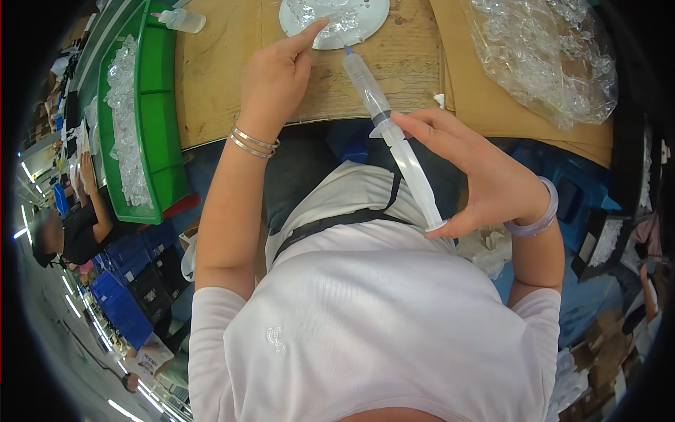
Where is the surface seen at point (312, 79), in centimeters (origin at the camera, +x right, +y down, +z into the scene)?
(-4.0, -15.6, 21.6)

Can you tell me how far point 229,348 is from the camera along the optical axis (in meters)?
0.130

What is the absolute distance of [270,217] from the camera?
475 mm

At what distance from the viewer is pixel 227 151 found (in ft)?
0.616

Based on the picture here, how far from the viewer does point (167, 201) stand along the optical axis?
10.04 inches

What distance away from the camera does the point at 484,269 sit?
0.729 metres

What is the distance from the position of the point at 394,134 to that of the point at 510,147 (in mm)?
924

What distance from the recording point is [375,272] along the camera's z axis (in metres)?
0.171

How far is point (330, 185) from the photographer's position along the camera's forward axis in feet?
1.089

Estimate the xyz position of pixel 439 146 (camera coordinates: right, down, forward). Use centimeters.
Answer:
(7.0, -5.0, 14.7)

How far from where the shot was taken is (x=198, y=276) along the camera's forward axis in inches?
8.49

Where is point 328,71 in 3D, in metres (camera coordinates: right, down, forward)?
(-0.021, -0.162, 0.210)

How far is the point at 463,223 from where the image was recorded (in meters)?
0.159
